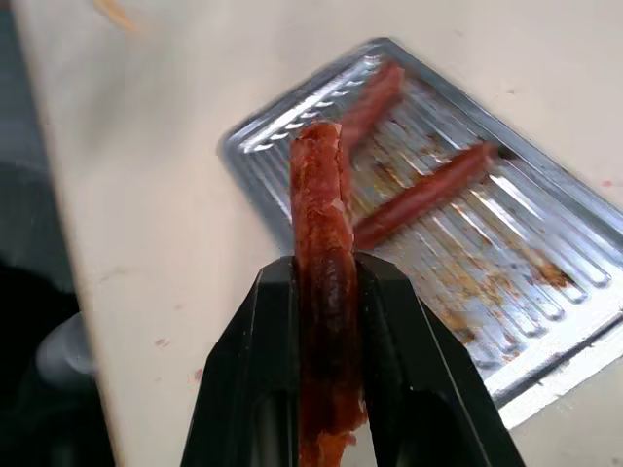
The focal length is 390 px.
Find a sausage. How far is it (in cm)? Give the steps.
Location: (468, 165)
Edges: (417, 183), (433, 207)
Apparent size = √((433 − 417)² + (207 − 183)²) = 29 px
Physical size ≈ 1.5 cm
Depth = focal length × physical size ÷ apparent size = 390 × 1.5 ÷ 29 = 20.2 cm
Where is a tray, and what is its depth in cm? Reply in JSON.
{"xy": [516, 262], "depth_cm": 18.4}
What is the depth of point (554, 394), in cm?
15.9
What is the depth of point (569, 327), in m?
0.165
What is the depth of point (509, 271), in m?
0.183
